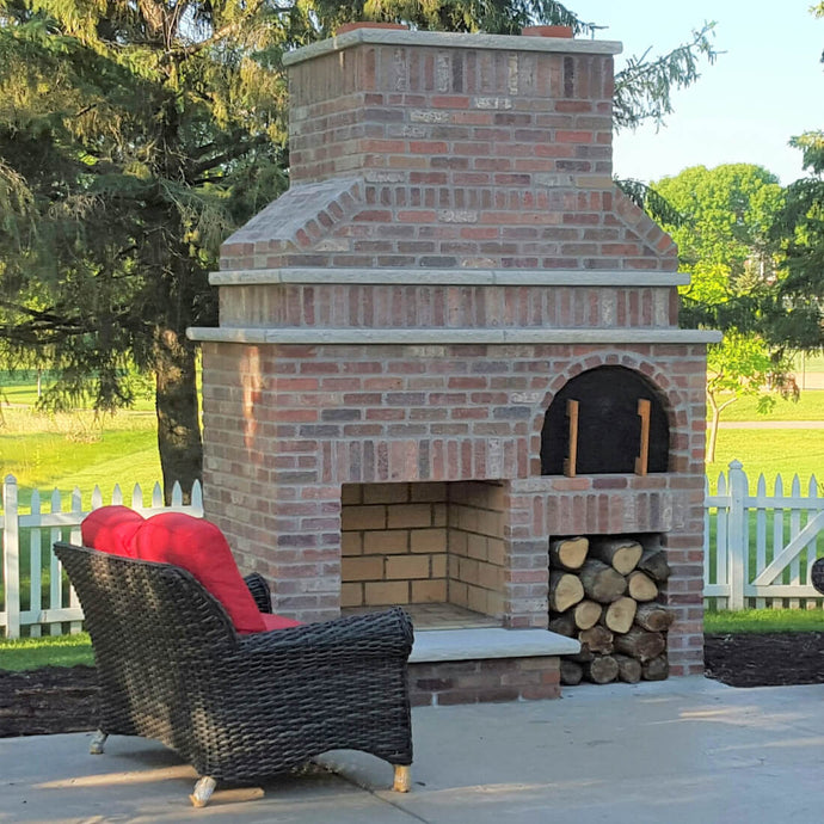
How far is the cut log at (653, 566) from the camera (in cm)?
797.3
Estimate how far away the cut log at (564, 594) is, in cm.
784.0
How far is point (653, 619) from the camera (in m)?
7.92
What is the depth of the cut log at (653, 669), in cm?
798.0
